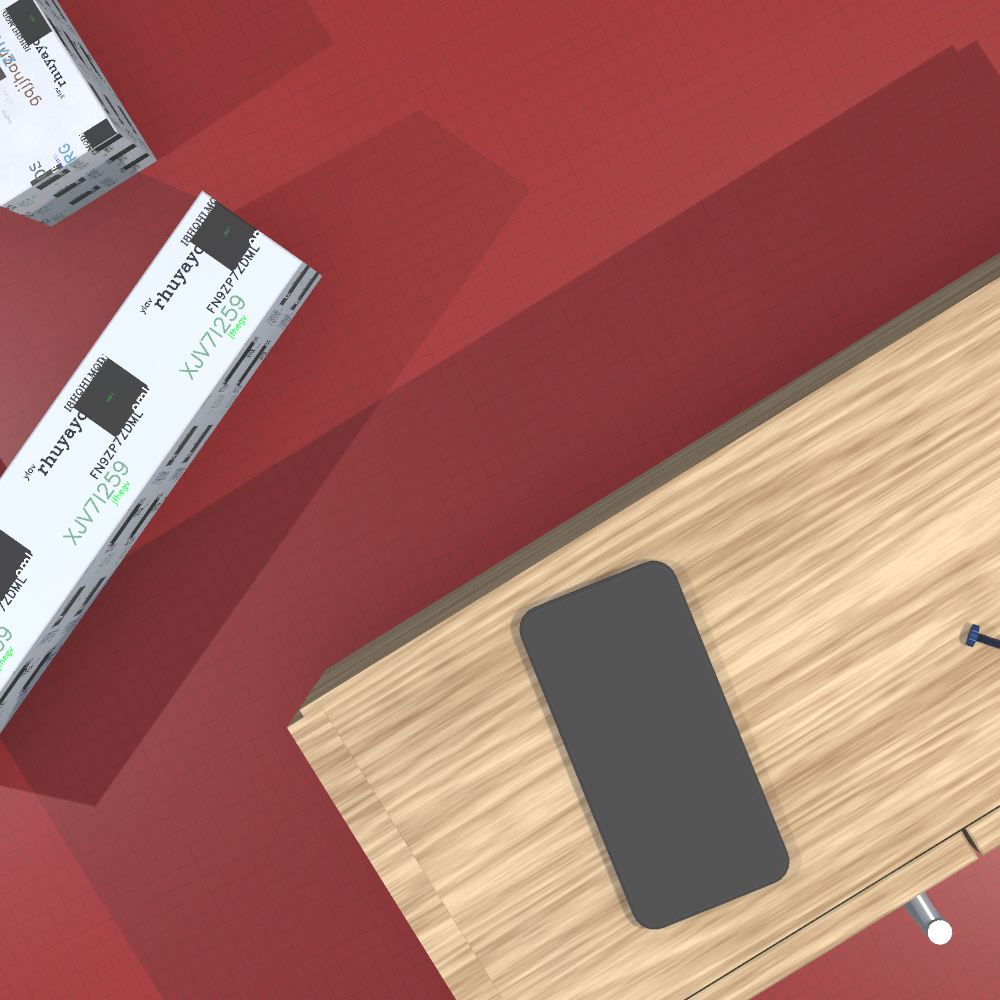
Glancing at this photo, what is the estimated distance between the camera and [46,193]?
171.7cm

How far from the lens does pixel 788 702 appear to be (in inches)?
63.63

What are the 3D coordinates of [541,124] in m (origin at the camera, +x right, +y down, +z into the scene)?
(0.020, -0.184, 1.854)

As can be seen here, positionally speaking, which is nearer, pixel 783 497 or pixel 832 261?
pixel 783 497

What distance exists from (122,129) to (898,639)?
1.387 feet

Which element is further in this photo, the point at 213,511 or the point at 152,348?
the point at 213,511

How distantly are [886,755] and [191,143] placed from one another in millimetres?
488

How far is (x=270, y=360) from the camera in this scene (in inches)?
73.11

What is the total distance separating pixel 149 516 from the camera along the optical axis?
6.017 ft

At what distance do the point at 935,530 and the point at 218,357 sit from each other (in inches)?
12.78

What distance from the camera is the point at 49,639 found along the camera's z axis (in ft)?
5.74

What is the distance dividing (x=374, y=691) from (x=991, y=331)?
0.30m

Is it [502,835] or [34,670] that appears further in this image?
[34,670]

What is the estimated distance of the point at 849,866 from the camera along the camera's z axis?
5.309 ft

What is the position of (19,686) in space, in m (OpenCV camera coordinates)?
(-0.225, 0.087, 1.768)

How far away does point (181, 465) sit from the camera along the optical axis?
5.929 feet

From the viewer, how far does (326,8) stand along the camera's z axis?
185.3cm
